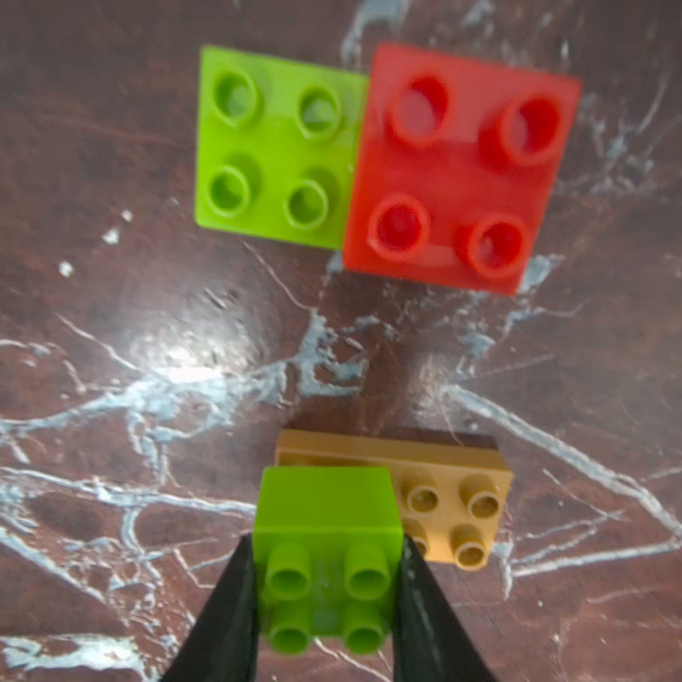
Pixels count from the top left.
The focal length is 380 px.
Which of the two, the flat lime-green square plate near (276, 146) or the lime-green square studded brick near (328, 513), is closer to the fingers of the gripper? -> closer: the lime-green square studded brick
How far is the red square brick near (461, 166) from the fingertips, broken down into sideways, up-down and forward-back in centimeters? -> To get to the red square brick near (461, 166): 2.1 centimeters right, 8.3 centimeters up and 0.3 centimeters forward.
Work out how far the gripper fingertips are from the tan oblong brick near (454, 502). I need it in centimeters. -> It measures 3.8 centimeters.
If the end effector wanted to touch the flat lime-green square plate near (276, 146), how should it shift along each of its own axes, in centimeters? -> Measured from the fingertips in the end effector's frame, the flat lime-green square plate near (276, 146) lies 1.0 centimeters left, 8.5 centimeters up and 2.2 centimeters forward.
